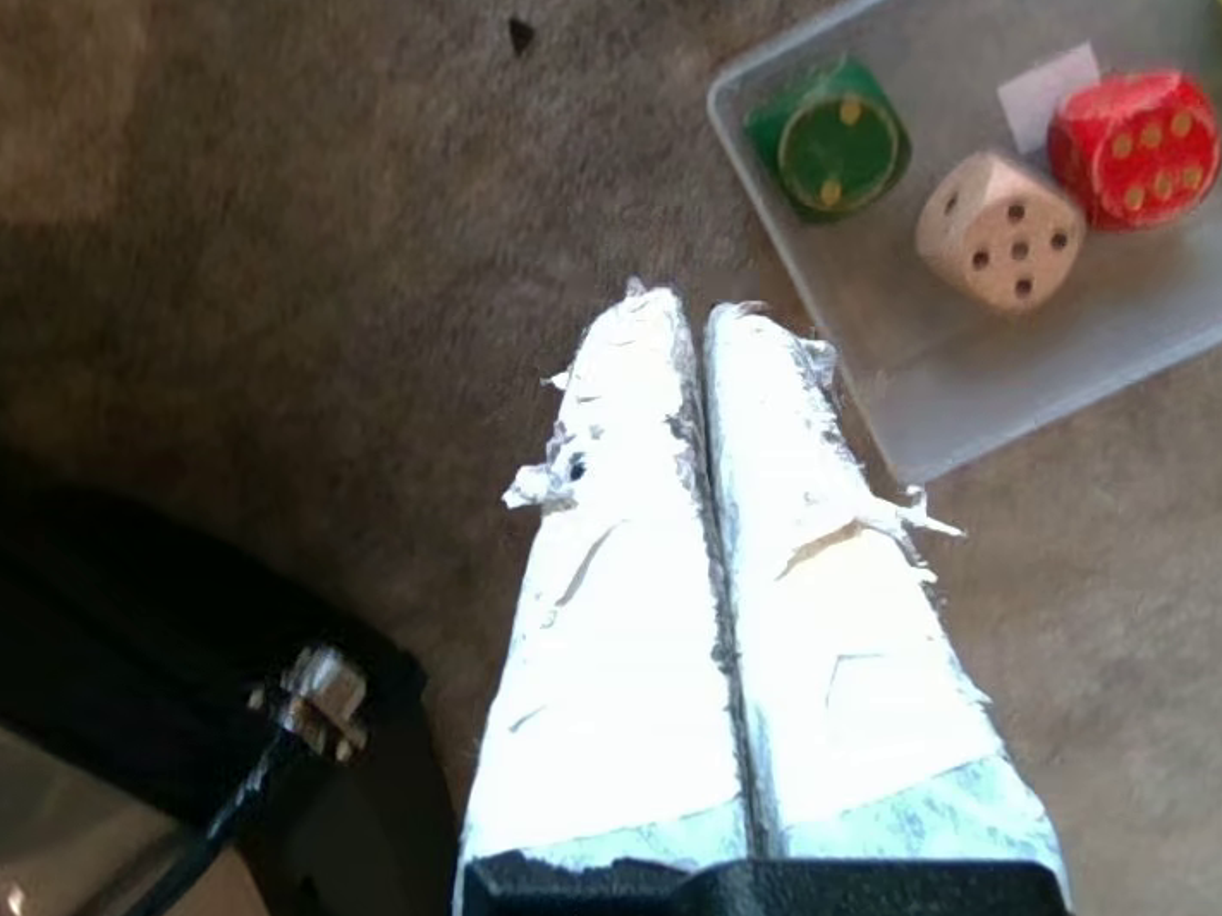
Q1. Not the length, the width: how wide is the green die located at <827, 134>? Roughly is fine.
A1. I'd put it at 2 inches.

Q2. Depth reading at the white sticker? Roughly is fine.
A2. 18 inches from the camera.

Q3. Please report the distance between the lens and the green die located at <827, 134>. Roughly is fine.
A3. Around 16 inches.

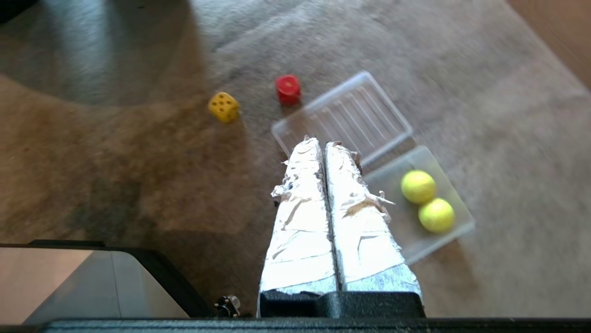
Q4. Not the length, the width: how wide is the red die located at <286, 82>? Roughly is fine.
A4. I'd put it at 2 inches.

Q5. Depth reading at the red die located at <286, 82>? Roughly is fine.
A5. 26 inches from the camera.

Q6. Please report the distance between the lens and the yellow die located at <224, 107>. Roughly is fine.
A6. Around 25 inches.

